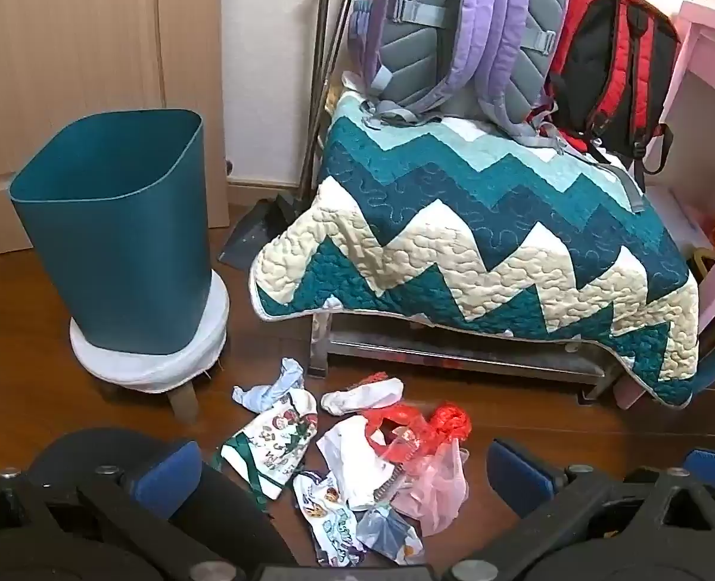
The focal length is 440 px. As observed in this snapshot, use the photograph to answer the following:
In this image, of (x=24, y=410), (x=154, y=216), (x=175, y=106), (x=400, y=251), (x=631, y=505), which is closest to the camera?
(x=631, y=505)

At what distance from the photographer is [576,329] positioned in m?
0.674

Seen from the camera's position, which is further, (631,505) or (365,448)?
(365,448)

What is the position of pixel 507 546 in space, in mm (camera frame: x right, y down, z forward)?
(25, 41, 61)

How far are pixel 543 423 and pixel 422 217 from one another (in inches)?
20.97

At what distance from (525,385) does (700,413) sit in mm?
556

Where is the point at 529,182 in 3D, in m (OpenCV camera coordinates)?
(0.282, -0.183, 0.684)

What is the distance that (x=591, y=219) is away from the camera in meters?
0.637

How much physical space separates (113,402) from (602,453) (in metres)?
0.987

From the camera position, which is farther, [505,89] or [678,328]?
[505,89]

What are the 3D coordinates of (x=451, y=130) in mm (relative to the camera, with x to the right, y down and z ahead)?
(172, -294, 771)

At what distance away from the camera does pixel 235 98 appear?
0.956m

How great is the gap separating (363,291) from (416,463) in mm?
303

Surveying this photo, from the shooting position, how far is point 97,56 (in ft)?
2.347

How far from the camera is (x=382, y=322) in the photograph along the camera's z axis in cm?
81.3

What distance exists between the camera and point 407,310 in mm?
674

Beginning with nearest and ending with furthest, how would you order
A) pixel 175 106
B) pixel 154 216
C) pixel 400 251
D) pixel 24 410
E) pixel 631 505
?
1. pixel 631 505
2. pixel 154 216
3. pixel 400 251
4. pixel 24 410
5. pixel 175 106

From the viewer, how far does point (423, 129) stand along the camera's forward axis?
0.752 m

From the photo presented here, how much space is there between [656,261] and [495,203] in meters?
0.286

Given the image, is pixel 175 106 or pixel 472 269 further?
pixel 175 106

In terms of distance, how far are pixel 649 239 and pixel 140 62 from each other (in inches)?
39.71

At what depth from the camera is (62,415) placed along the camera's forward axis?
0.701m

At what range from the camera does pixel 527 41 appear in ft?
2.135
